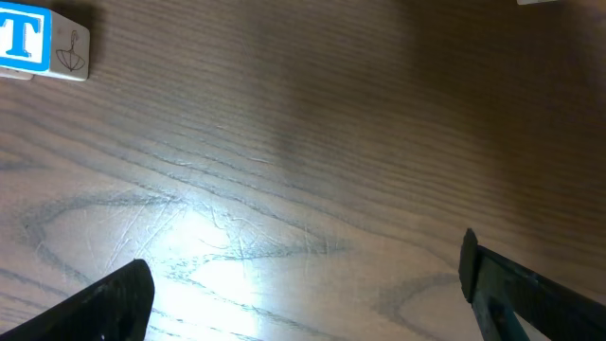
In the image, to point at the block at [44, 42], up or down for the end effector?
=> Up
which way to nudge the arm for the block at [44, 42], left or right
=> Left
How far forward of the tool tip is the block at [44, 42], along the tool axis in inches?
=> 3.4 in
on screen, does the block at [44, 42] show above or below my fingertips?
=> Above
